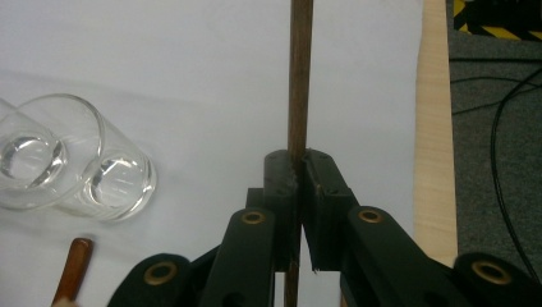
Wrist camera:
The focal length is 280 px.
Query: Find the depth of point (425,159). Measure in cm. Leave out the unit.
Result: 24.8
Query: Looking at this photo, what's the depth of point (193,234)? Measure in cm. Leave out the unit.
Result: 22.1
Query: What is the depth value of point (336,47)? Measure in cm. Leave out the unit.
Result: 28.0
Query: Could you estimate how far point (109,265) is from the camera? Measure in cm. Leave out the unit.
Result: 21.6
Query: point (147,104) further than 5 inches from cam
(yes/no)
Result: Yes.
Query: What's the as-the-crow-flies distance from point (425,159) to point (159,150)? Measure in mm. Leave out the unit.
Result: 238
